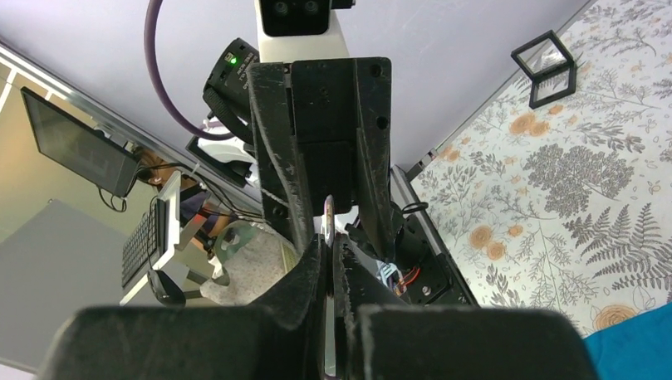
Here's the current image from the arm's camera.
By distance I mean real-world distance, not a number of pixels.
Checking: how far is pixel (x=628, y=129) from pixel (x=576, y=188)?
approx. 9.6 cm
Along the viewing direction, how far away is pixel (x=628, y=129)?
approx. 45.7 cm
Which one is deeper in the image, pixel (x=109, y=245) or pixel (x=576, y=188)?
pixel (x=109, y=245)
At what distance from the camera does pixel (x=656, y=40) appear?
approx. 50.0 cm
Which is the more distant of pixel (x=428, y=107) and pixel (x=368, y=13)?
pixel (x=428, y=107)
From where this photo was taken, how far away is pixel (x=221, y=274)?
approx. 90.1 cm
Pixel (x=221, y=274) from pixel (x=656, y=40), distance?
approx. 93.8 cm
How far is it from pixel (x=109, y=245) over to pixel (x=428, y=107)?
approx. 234.4 cm
